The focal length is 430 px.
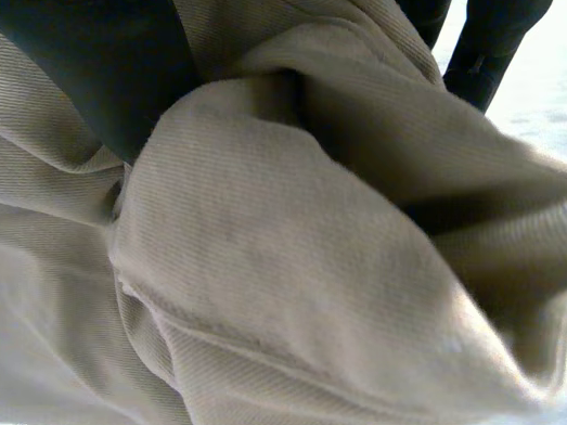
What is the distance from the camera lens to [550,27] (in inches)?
22.67

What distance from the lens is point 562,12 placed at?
0.580 meters

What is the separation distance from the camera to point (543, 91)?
0.550m

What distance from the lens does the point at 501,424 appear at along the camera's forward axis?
0.451m
